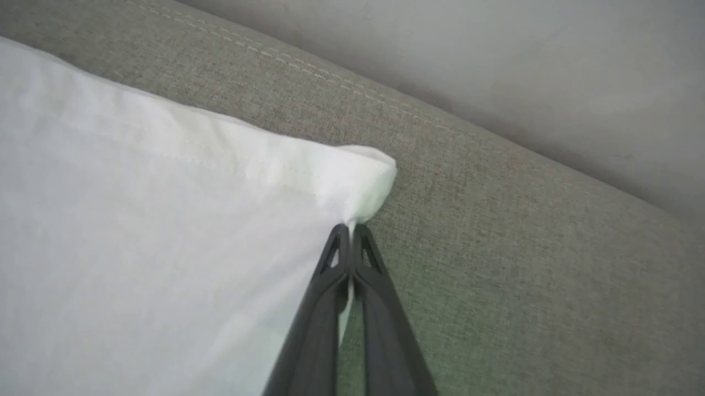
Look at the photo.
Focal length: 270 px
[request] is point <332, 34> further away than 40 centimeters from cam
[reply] no
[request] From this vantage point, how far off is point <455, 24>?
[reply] That's 15.1 centimeters.
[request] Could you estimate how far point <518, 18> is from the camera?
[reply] Point <518, 18> sits about 13.8 centimeters away.
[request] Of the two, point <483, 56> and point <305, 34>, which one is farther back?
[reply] The more distant is point <305, 34>.
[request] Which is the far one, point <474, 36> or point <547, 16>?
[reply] Point <474, 36> is farther.
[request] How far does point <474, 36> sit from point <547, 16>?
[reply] 3.5 centimeters or so.
